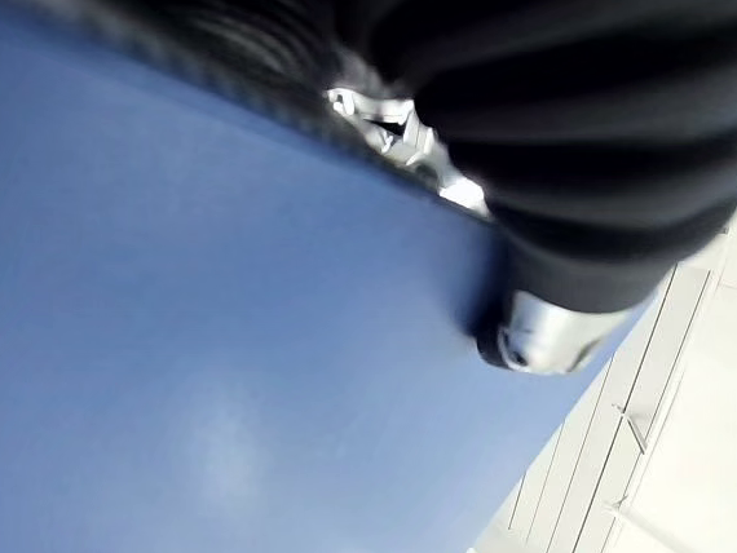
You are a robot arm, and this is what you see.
estimated 3D distance, the spot at (x=349, y=532) to the spot at (x=233, y=434) (cm): 5.2
the spot at (x=267, y=439) behind the spot at (x=132, y=106) (depth) (cm): 2.8
closer one (the spot at (x=349, y=532), the spot at (x=233, y=434)): spot at (x=233, y=434)
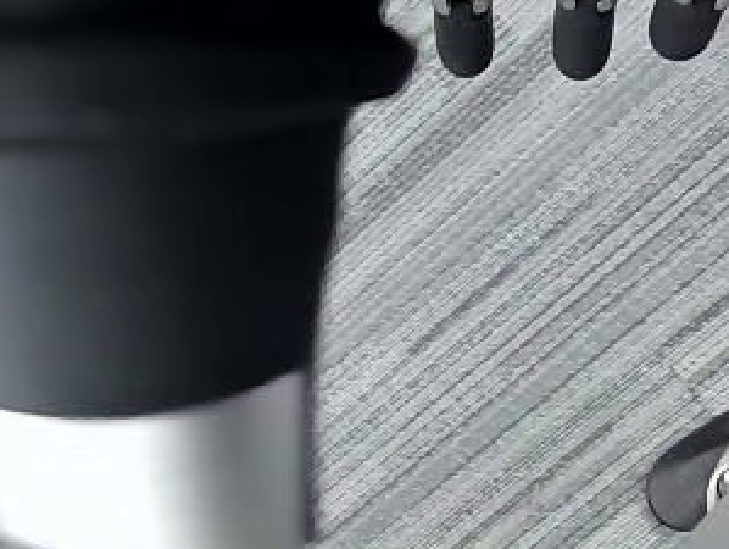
estimated 3D distance, the spot at (x=518, y=132) to the spot at (x=564, y=355) (cm): 20.2
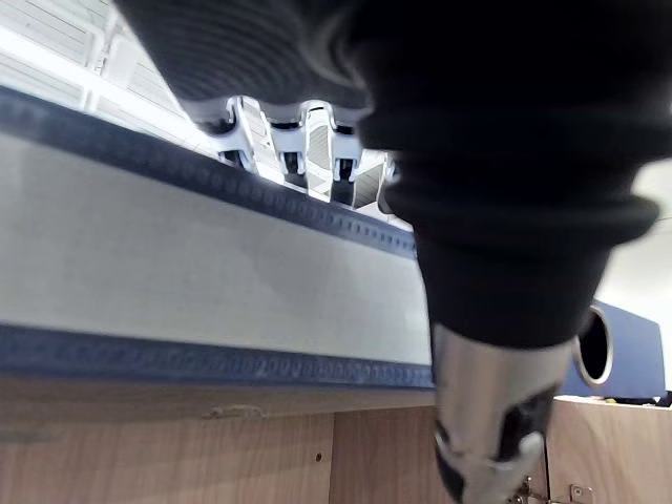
estimated 3D distance, the spot at (x=226, y=299) to the spot at (x=232, y=358) (cm): 1.4
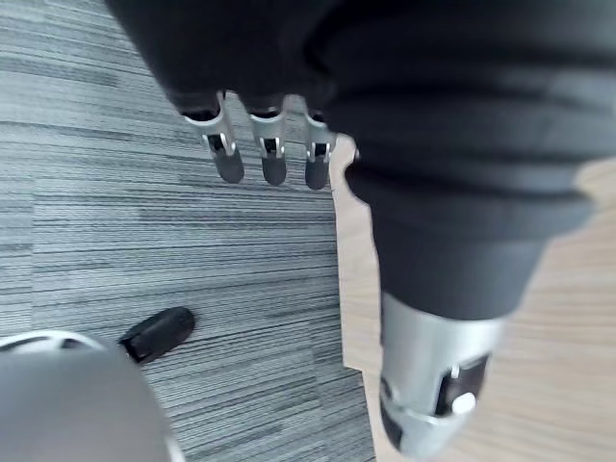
estimated 3D distance, the spot at (x=56, y=193) to the spot at (x=366, y=219) (cm): 58.3
